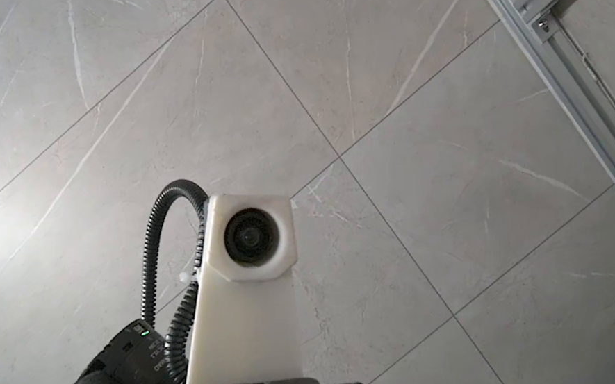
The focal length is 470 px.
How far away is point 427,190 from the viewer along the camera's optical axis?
0.632m

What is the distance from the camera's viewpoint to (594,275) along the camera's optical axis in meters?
0.622

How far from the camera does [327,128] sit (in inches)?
25.11

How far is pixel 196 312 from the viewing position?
166 millimetres

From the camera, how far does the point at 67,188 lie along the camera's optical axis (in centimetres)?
63.2

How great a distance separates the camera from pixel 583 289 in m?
0.621

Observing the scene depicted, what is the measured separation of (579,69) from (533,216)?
179mm

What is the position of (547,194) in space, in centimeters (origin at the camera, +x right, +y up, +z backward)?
(31.8, -0.7, -63.0)

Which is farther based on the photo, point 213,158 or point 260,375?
point 213,158

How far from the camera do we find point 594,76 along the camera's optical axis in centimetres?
61.1

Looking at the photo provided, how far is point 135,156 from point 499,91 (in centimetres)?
48.9

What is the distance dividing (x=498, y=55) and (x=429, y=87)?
0.320 feet

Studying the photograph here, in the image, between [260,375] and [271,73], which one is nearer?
[260,375]

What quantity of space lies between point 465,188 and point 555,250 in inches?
5.69

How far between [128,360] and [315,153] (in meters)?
0.433

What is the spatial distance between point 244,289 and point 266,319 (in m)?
0.014

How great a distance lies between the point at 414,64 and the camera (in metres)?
0.643

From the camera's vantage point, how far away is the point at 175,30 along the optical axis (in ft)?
2.122

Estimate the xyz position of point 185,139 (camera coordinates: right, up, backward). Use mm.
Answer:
(-165, 61, -637)

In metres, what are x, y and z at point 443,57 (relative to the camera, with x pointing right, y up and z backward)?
(0.177, 0.160, -0.644)
